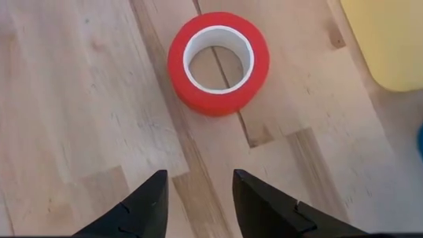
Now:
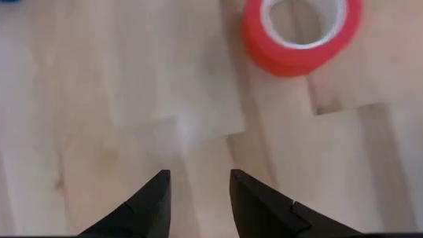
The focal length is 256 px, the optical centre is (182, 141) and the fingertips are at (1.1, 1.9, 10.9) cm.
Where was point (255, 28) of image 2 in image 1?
[179, 81]
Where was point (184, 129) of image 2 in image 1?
[131, 176]
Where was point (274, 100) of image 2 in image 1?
[211, 139]
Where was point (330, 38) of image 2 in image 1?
[246, 81]
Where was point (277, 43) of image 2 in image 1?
[202, 91]
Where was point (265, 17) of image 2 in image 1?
[187, 70]
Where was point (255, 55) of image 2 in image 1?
[187, 102]
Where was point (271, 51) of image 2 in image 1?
[197, 99]
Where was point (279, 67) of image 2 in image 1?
[209, 110]
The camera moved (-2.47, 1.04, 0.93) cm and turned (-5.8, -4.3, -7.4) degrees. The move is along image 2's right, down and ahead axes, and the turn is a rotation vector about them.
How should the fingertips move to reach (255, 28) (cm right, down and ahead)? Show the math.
Match in image 1: (179, 81)
Lens distortion: small
With the camera's turn undone = (179, 81) rotated by (5.8, 4.3, 7.4) degrees = (208, 54)
Parallax in x = 208 - 255 = -47 px
Pixels from centre = 208 - 182 = 26 px
Depth = (focal length * move right - pixels from centre * move ahead) / parallax = (256 * (-2.47) - 26 * 0.93) / (-47) = (-632.32 - 24.18) / (-47) = -656.5 / (-47) = 14.0 cm
Right of the camera = (x - centre x) * depth / focal length = (255 - 182) * 14.0 / 256 = 4.0 cm
Down from the camera = (y - centre y) * depth / focal length = (28 - 141) * 14.0 / 256 = -6.2 cm
Offset = (right, down, depth) - fingertips = (4.0, -6.2, 14.0) - (1.1, 1.9, 10.9) = (2.9, -8.1, 3.1) cm
Between the fingers? no
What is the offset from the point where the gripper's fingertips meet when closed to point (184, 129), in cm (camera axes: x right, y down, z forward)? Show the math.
Match in image 1: (131, 176)
Lens distortion: small
With the camera's turn undone = (131, 176) rotated by (5.8, 4.3, 7.4) degrees = (149, 144)
Parallax in x = 149 - 184 = -35 px
Pixels from centre = 149 - 182 = -33 px
Depth = (focal length * move right - pixels from centre * move ahead) / parallax = (256 * (-2.47) - (-33) * 0.93) / (-35) = (-632.32 - (-30.69)) / (-35) = -601.63 / (-35) = 17.2 cm
Right of the camera = (x - centre x) * depth / focal length = (184 - 182) * 17.2 / 256 = 0.1 cm
Down from the camera = (y - centre y) * depth / focal length = (129 - 141) * 17.2 / 256 = -0.8 cm
Offset = (right, down, depth) - fingertips = (0.1, -0.8, 17.2) - (1.1, 1.9, 10.9) = (-1.0, -2.7, 6.3) cm
Between the fingers? no
